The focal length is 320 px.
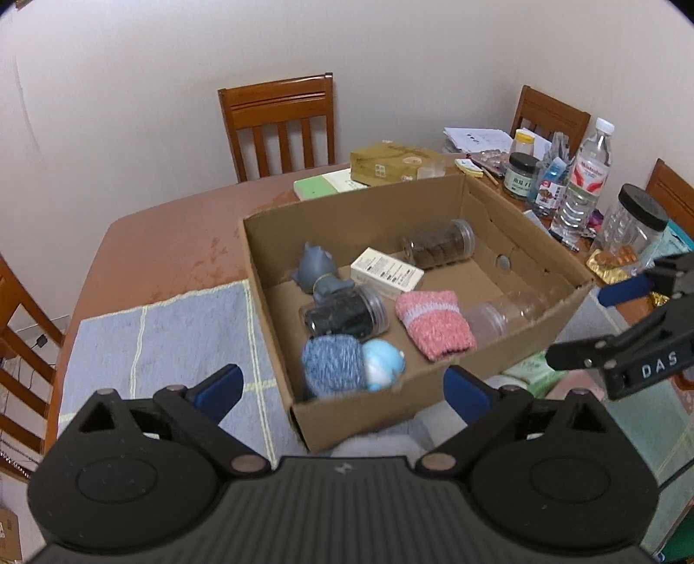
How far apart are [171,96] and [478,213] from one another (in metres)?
1.025

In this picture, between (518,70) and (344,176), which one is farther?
(518,70)

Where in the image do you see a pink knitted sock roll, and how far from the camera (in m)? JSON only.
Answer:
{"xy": [434, 325], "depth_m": 0.300}

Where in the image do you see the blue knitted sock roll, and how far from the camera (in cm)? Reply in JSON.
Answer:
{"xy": [332, 366], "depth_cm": 22.4}

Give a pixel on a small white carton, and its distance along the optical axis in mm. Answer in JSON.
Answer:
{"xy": [387, 273], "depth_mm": 367}

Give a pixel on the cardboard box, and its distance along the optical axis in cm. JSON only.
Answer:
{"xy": [495, 347], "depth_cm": 20.4}

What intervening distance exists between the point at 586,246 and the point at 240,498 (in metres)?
0.614

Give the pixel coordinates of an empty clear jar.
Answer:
(503, 314)

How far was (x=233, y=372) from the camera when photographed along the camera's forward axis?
12.9 centimetres

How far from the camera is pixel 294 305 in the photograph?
367mm

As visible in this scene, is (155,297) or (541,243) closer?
(541,243)

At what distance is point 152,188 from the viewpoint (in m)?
1.013

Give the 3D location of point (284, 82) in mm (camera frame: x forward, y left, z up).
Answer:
(884, 193, 684)

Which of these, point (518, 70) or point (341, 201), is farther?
point (518, 70)

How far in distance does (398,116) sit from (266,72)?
1.765 ft

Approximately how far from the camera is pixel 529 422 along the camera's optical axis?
0.272ft

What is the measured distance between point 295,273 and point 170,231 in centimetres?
28.0

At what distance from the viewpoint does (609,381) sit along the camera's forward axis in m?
0.108

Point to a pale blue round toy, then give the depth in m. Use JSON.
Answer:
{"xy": [384, 363], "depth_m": 0.263}

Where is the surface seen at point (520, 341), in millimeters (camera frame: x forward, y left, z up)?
(224, -138, -38)

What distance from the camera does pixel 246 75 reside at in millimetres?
863

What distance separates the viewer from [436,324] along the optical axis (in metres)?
0.301

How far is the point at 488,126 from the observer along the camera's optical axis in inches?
49.00
